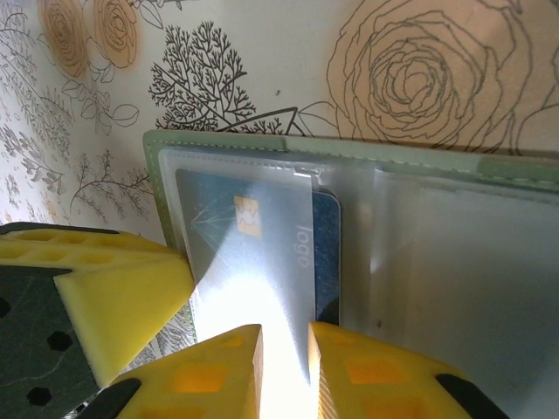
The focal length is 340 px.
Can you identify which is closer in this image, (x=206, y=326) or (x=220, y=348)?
(x=220, y=348)

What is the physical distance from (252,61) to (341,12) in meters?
0.03

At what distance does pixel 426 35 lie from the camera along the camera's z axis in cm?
6.0

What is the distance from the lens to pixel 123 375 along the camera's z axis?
6.5 cm

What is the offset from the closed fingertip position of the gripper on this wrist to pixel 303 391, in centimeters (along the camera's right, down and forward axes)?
(0.6, 2.2, 1.3)

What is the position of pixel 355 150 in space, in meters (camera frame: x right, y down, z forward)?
(0.016, -0.013, 0.075)

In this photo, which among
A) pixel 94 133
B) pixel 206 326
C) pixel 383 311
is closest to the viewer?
pixel 383 311

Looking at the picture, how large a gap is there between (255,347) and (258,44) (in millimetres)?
71

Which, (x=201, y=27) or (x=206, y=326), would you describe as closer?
(x=201, y=27)

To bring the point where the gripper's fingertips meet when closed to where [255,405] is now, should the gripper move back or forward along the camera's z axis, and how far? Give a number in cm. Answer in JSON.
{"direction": "back", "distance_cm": 2.2}

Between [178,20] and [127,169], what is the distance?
72 millimetres

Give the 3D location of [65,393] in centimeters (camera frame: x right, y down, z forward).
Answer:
(-6.1, 5.2, 9.5)

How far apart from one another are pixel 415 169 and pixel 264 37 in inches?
1.86

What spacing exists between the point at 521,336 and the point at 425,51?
0.06m

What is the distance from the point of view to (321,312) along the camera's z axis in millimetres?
87

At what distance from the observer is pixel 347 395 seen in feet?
0.19

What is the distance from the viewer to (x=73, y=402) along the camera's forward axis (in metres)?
0.10

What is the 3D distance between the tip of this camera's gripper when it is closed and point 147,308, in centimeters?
4.5

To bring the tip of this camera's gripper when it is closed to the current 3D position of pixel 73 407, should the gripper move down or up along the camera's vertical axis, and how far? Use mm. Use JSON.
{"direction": "down", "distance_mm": 21}

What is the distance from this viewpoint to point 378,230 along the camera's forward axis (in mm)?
73

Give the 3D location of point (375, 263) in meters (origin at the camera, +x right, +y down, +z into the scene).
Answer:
(0.021, 0.012, 0.076)

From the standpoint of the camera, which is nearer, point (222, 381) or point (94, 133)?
point (222, 381)

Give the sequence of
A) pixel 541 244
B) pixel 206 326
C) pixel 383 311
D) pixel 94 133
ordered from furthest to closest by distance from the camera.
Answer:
pixel 94 133
pixel 206 326
pixel 383 311
pixel 541 244

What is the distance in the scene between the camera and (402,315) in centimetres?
7.8

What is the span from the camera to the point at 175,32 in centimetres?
9.9

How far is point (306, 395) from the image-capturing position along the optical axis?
10.7 cm
